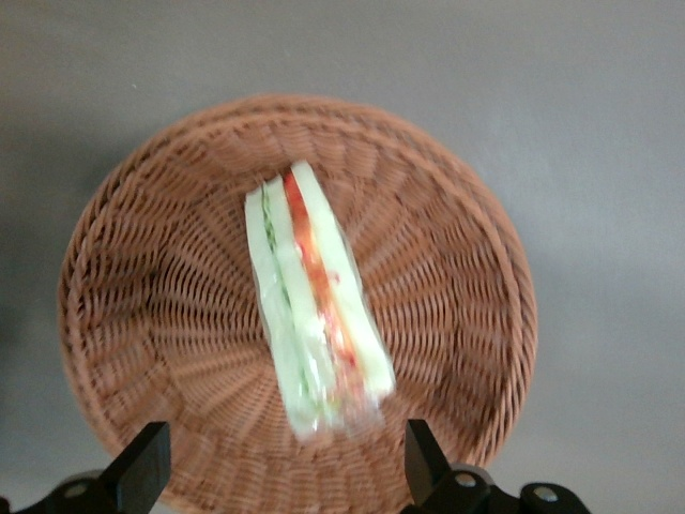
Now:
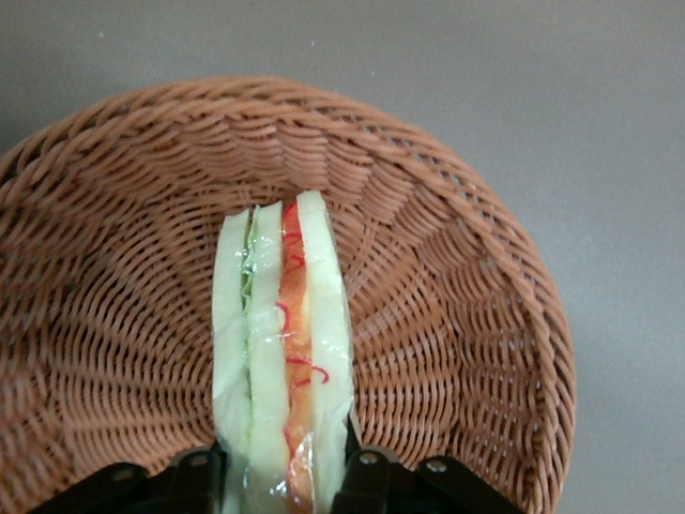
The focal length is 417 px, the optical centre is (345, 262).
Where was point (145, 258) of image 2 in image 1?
[200, 242]
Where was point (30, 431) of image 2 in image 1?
[150, 379]
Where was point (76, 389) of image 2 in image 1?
[173, 346]
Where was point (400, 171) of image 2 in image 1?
[365, 143]
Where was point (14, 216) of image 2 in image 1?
[111, 229]
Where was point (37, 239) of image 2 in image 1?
[128, 242]
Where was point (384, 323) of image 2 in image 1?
[383, 257]
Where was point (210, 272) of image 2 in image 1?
[246, 240]
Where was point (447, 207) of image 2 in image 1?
[406, 162]
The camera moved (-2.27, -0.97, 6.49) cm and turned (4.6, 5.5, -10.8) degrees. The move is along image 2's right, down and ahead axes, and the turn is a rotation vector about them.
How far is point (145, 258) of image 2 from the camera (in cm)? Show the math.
Same point in image 1: (200, 242)
Lens distortion: small
Without the rotation = (200, 242) rotated by (-4.6, -5.5, 10.8) degrees = (158, 244)
Disparity in y = 244 - 258 = -14 px
Pixels from centre = 244 - 262 = -18 px
Depth = (focal length × move down - pixels from centre × move ahead) / disparity = (417 × (-0.97) - (-18) × 6.49) / (-14) = (-404.49 - (-116.82)) / (-14) = -287.67 / (-14) = 20.5 cm
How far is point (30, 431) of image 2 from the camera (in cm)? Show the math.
Same point in image 1: (150, 379)
Lens distortion: small
Without the rotation = (150, 379) rotated by (-4.6, -5.5, 10.8) degrees = (70, 377)
Disparity in y = 377 - 431 = -54 px
Pixels from centre = 377 - 262 = 115 px
Depth = (focal length × move down - pixels from centre × move ahead) / disparity = (417 × (-0.97) - 115 × 6.49) / (-54) = (-404.49 - 746.35) / (-54) = -1150.84 / (-54) = 21.3 cm
